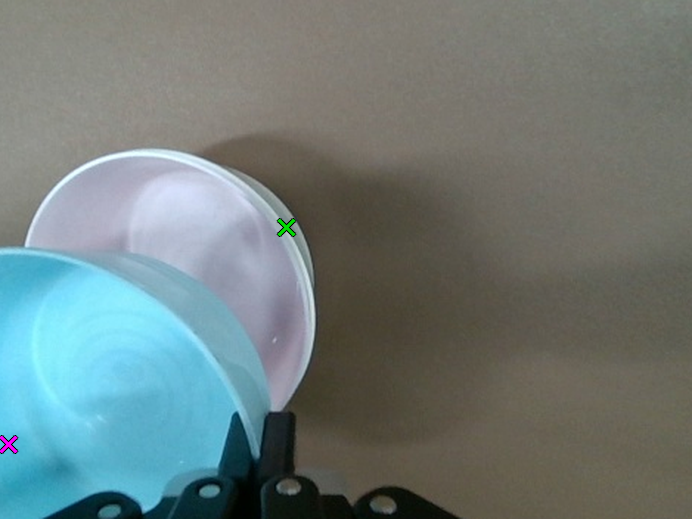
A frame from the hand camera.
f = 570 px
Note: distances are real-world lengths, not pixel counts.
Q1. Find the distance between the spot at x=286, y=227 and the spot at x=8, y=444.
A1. Approx. 12.4 centimetres.

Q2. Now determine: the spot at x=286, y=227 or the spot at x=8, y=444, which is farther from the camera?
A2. The spot at x=286, y=227.

